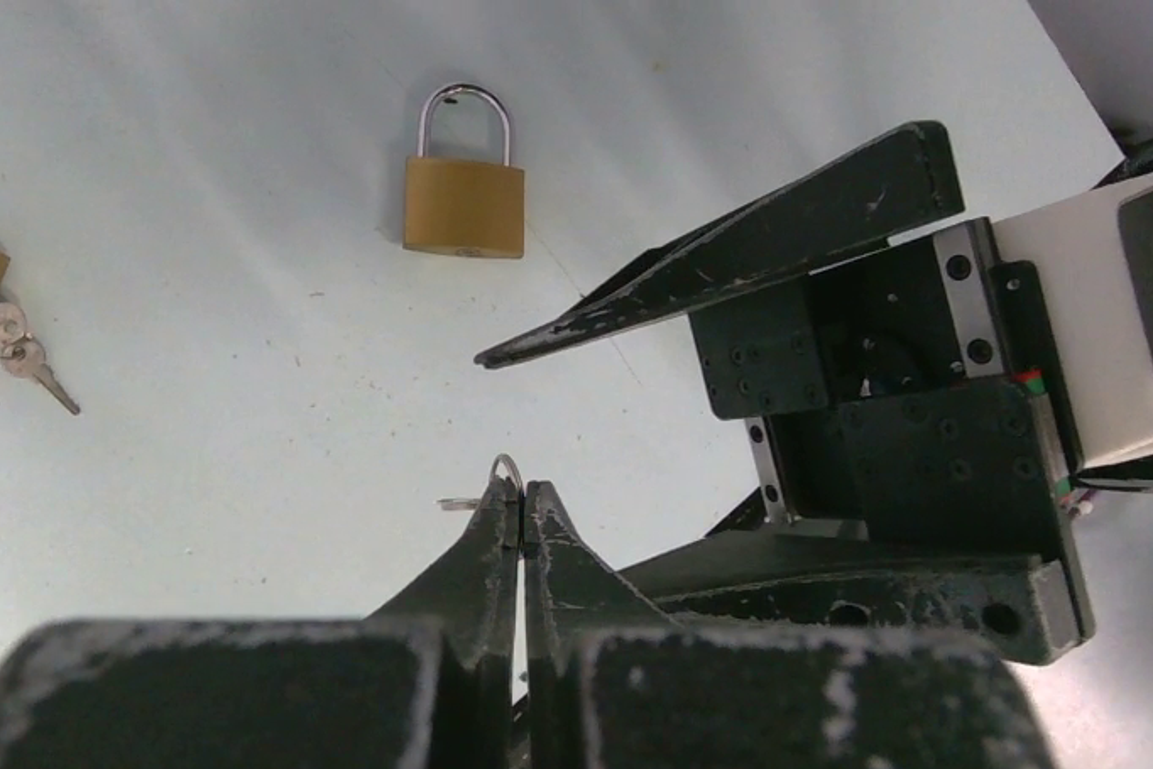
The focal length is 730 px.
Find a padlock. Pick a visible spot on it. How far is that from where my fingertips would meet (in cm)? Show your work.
Where the fingertips would meet: pixel (524, 500), depth ≈ 14.9 cm
Padlock: pixel (460, 193), depth ≈ 39.5 cm
Ahead = object depth − fingertip depth = 39.5 − 14.9 = 24.6 cm
Right of the fingertips ≈ -3.8 cm
Down from the fingertips ≈ -13.5 cm
Distance = √(ahead² + right² + down²) = √(24.6² + (-3.8)² + (-13.5)²) = 28.3 cm
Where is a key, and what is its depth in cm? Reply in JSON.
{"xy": [22, 362], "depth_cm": 35.0}
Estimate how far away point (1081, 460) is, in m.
0.158
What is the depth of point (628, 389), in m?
0.430
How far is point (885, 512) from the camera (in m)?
0.189
